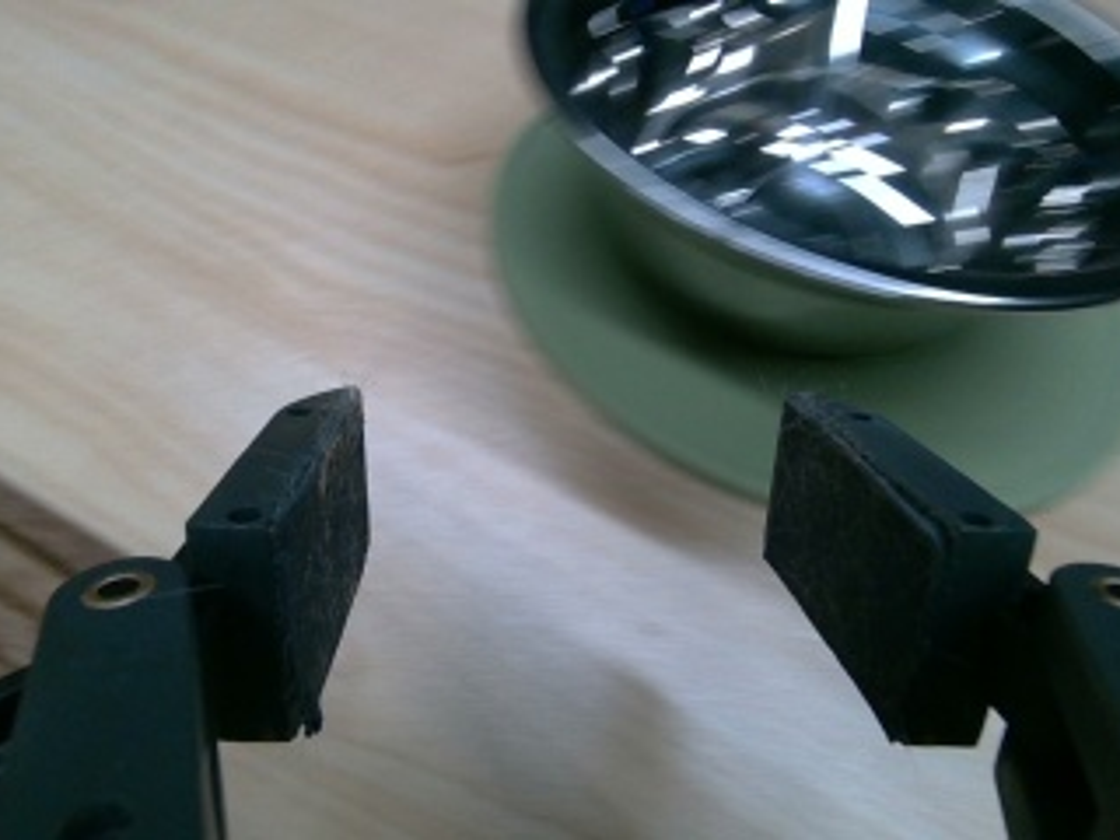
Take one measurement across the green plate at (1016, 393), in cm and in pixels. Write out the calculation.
Real size ≈ 13.6 cm
Opposite edges: (499, 261), (1106, 455)
Apparent size = sqrt((1106 - 499)^2 + (455 - 261)^2) = 637 px
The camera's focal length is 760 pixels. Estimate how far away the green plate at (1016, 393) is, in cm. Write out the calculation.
Depth = focal length * real size / apparent size = 760 * 13.6 / 637 = 16.2 cm
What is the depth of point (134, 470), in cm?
14.0
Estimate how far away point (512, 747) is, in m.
0.12
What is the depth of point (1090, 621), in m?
0.06
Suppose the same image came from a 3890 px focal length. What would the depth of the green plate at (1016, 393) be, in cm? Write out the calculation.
Depth = focal length * real size / apparent size = 3890 * 13.6 / 637 = 83.1 cm
